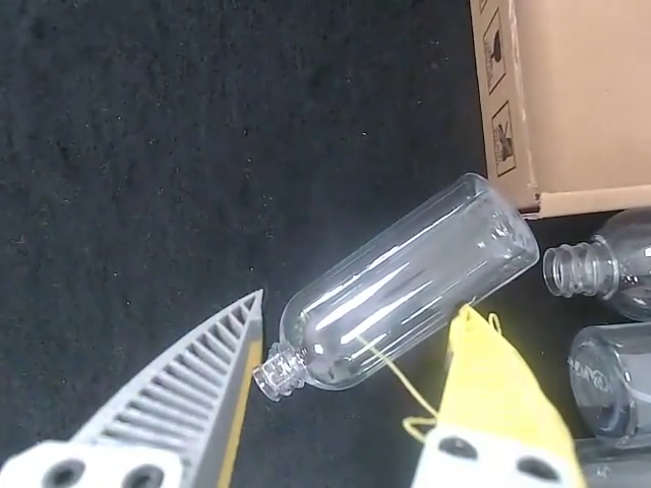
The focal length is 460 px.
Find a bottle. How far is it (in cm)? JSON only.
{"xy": [464, 243], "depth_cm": 15.2}
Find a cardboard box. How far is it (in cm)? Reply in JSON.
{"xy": [564, 65], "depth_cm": 19.2}
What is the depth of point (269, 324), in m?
0.206
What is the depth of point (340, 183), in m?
0.204
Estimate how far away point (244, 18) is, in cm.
21.2
